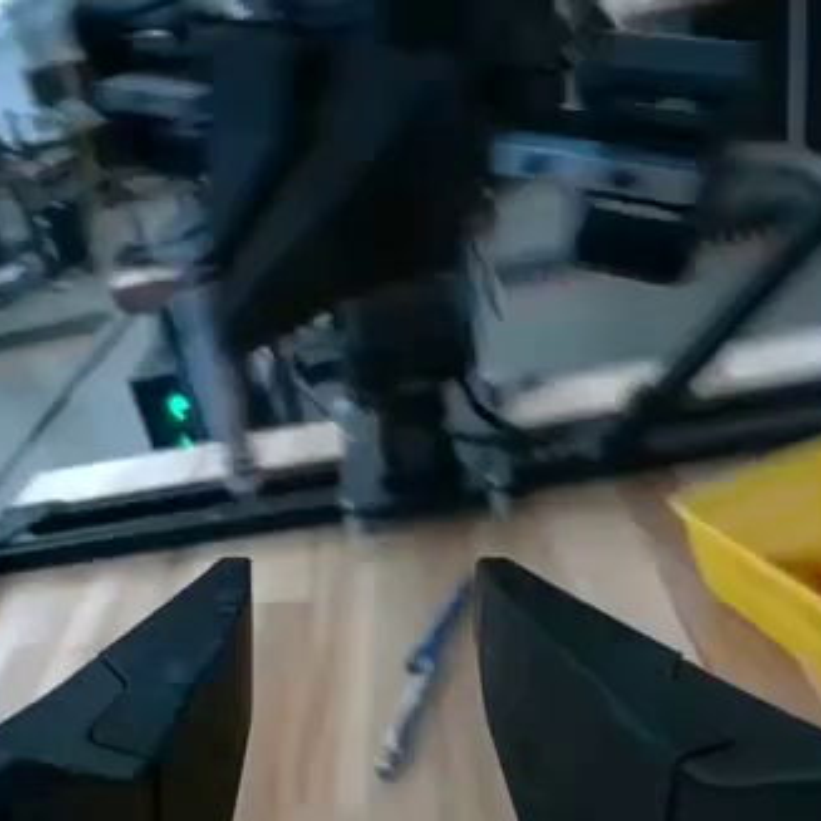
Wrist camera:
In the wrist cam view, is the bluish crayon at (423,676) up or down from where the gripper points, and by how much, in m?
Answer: 0.214 meters down
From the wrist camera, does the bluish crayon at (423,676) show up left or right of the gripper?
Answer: Right
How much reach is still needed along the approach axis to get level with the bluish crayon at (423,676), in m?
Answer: 0.290 meters
